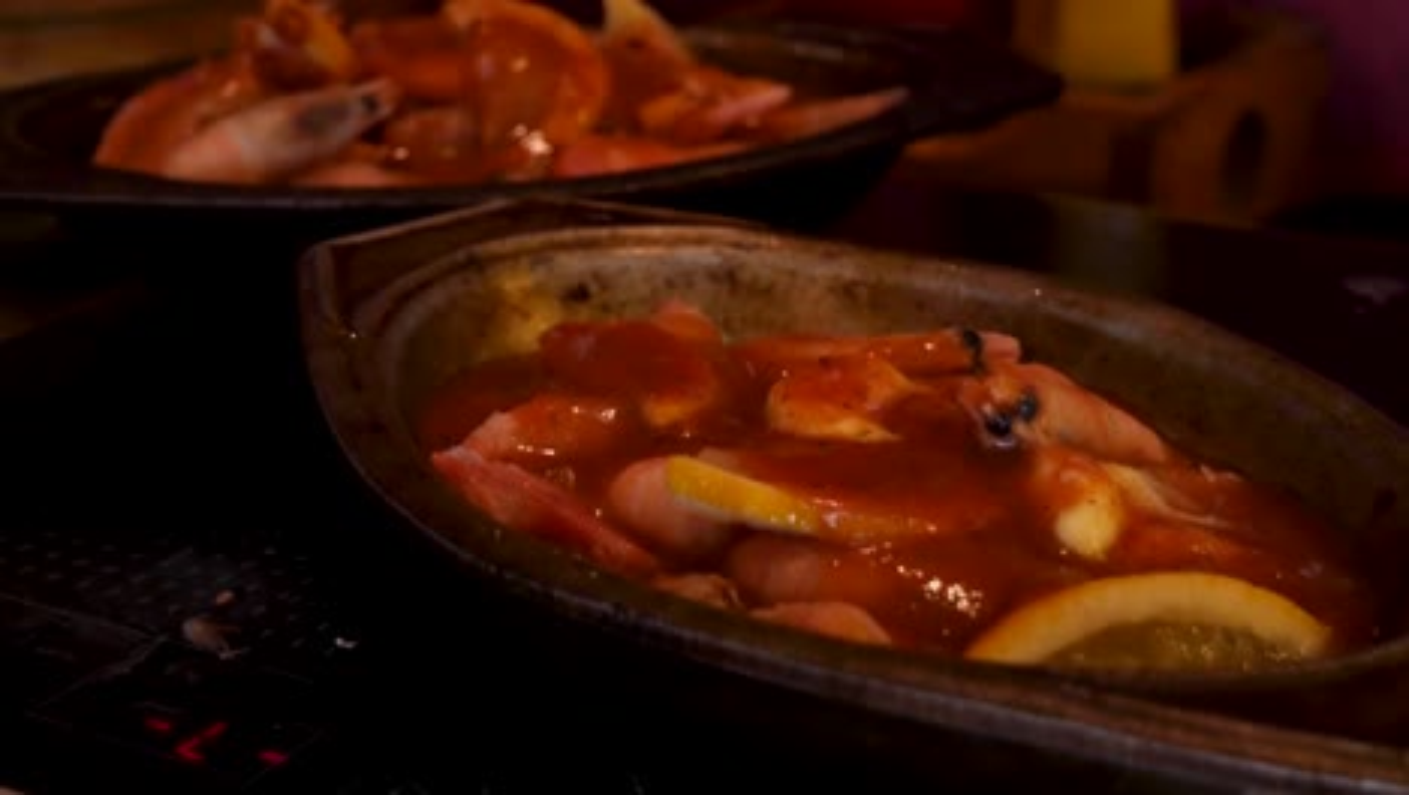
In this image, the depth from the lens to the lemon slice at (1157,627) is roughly 39.9 centimetres.
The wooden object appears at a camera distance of 90.9 centimetres.
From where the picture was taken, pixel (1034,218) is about 68.6 centimetres away.
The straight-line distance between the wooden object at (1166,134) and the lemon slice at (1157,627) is 53.1 centimetres.
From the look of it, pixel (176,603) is 47.1 centimetres from the camera.
